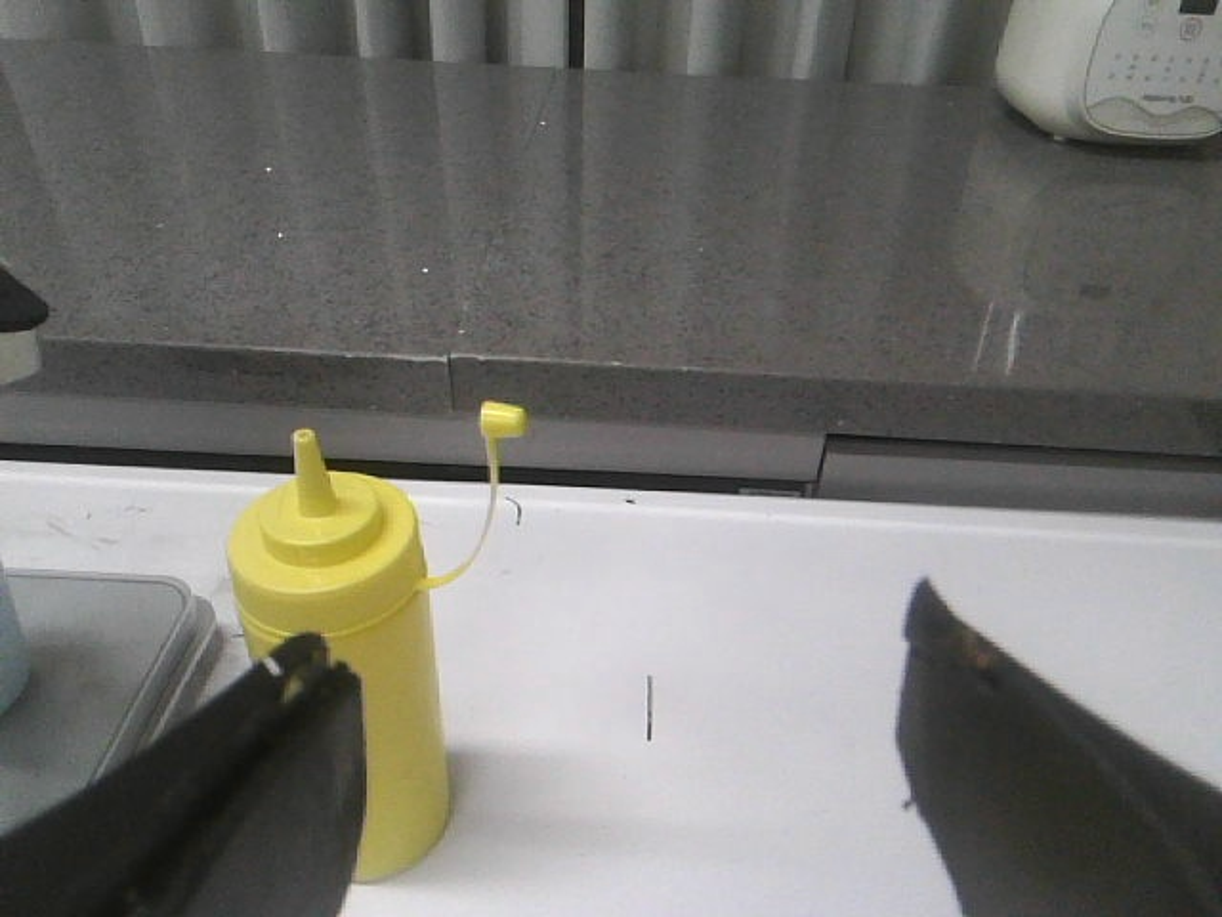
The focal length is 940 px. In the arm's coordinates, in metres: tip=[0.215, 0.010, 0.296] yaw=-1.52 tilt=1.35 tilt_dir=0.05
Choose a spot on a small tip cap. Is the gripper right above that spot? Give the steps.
Small tip cap: at (503, 421)
Spot straight below the gripper: below the image
Offset right in the image ≈ -0.032 m
Offset up in the image ≈ 0.144 m
Image right, in the arm's axes = (cos(yaw), sin(yaw)) = (cos(-1.52), sin(-1.52)) = (0.051, -0.999)
Image up, in the arm's axes = (-sin(yaw), cos(yaw)) = (0.999, 0.051)
Move = offset right · image right + offset up · image up = -0.032 · (0.051, -0.999) + 0.144 · (0.999, 0.051) = (0.142, 0.039) m
Target = tip + move = (0.215, 0.010) + (0.142, 0.039) = (0.357, 0.049) m
Distance to move = √(0.142² + 0.039²) = 0.147 m
Lined up (within 0.02 m)? 0.147 ≥ 0.02, so no
